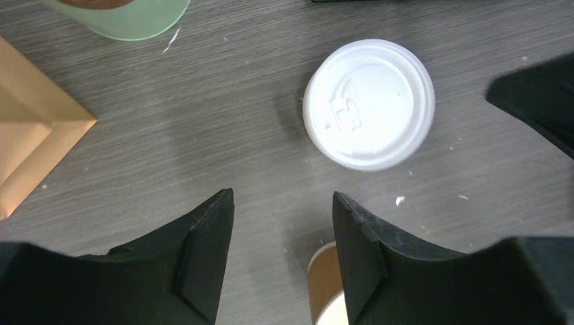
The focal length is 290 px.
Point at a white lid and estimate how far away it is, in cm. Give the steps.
Pixel: (369, 93)
Edges: (330, 158), (410, 52)
Size in the image = √((410 − 330)² + (158 − 52)²) = 133 px
Physical size ≈ 9.3 cm
Distance from the camera = focal length × physical size / size in the image = 290 × 9.3 / 133 = 20.3 cm
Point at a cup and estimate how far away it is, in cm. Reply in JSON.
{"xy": [122, 19], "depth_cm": 18.7}
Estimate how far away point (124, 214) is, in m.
0.250
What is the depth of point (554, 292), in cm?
3.1
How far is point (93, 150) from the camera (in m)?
0.239
